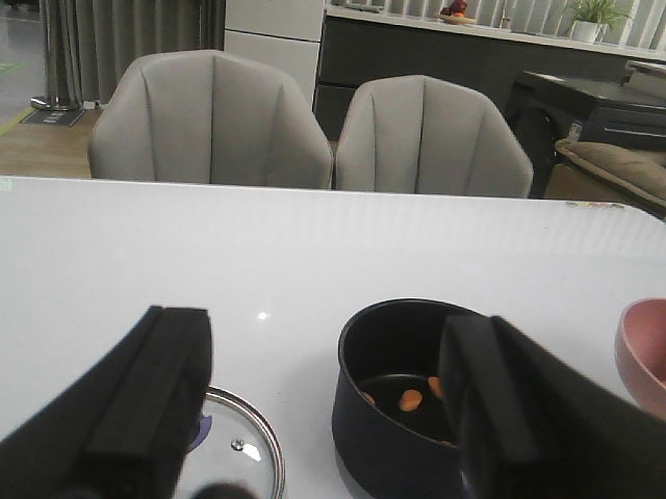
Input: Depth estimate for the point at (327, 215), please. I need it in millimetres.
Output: Around 833 millimetres.
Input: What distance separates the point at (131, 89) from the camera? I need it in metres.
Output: It's roughly 1.028 metres from the lens.
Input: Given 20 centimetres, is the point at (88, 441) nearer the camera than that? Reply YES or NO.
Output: YES
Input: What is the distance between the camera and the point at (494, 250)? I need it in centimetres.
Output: Depth: 79.8 centimetres.
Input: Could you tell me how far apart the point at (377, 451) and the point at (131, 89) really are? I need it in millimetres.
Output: 907 millimetres
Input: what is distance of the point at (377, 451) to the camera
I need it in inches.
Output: 14.1 inches, roughly.
